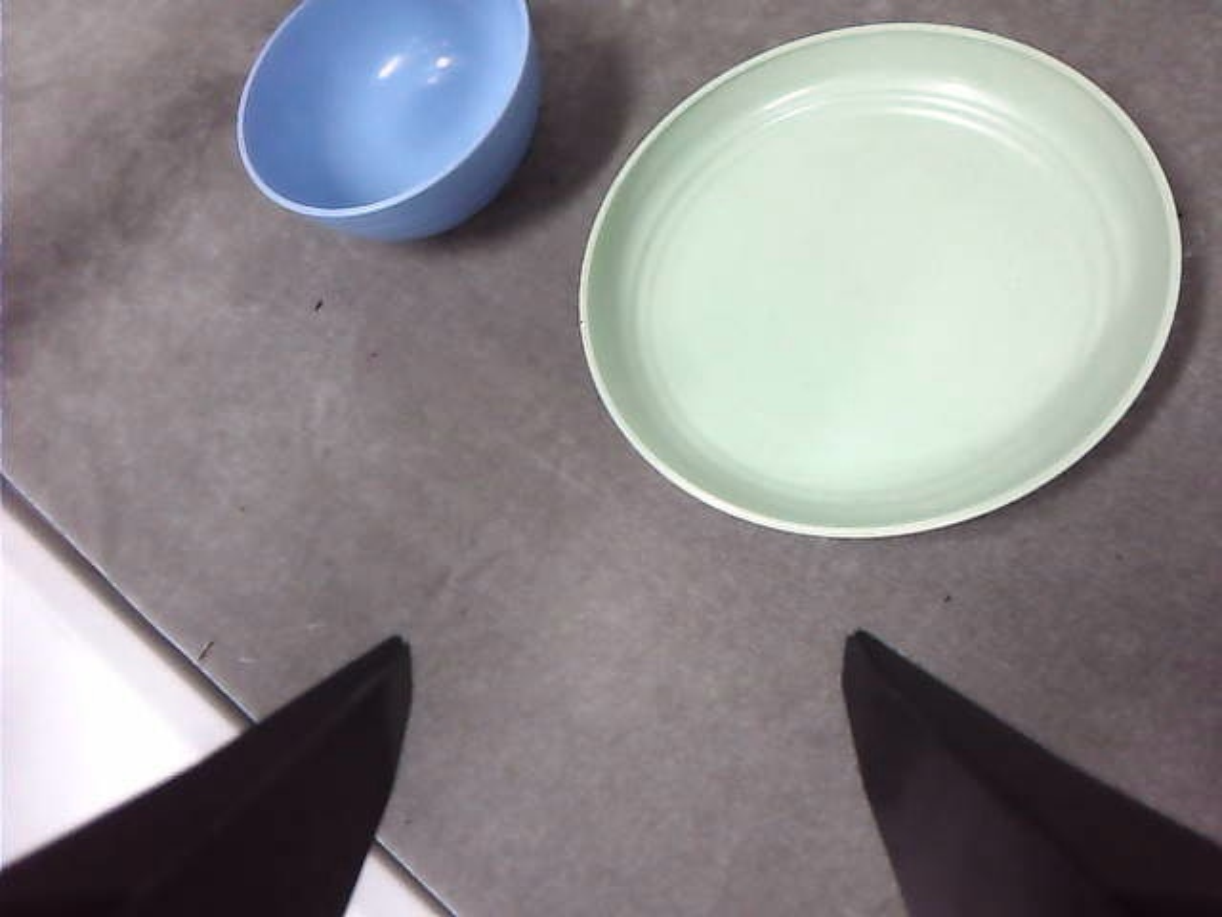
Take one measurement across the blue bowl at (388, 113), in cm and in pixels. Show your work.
Physical size: about 13.1 cm
Opposite edges: (239, 119), (535, 119)
Apparent size = 535 - 239 = 296 px
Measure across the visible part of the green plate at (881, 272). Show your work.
Physical size: about 19.9 cm
Opposite edges: (583, 280), (1179, 280)
Apparent size = 1179 - 583 = 596 px
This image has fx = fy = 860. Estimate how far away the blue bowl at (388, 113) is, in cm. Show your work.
Depth = focal length * physical size / apparent size = 860 * 13.1 / 296 = 38.1 cm
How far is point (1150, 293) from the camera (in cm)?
27.4
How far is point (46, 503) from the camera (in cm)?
40.4
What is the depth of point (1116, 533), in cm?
27.3
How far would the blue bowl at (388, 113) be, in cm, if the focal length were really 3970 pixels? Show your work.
Depth = focal length * physical size / apparent size = 3970 * 13.1 / 296 = 175.7 cm
